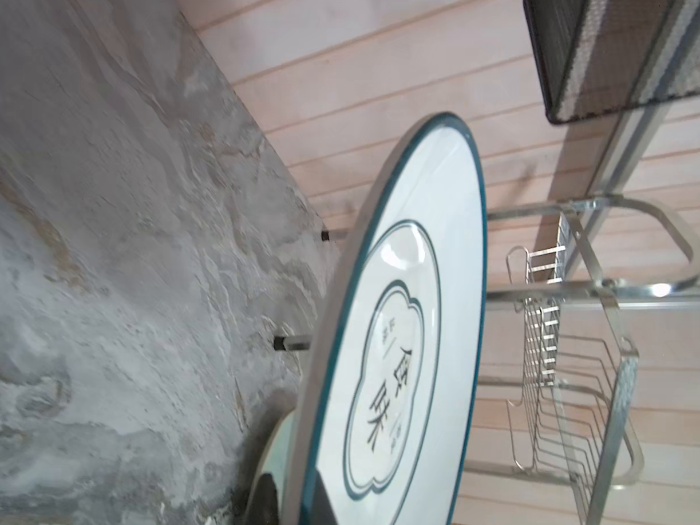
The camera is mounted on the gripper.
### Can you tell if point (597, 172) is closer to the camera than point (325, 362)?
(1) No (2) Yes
(1)

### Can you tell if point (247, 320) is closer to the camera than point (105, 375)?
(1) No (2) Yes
(1)

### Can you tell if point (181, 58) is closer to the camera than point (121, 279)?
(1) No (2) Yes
(1)

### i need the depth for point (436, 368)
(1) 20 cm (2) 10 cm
(1)

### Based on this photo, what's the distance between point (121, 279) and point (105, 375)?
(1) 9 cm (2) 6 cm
(2)

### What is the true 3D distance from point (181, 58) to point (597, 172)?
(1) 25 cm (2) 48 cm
(2)

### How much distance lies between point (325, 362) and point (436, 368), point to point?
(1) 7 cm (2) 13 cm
(2)

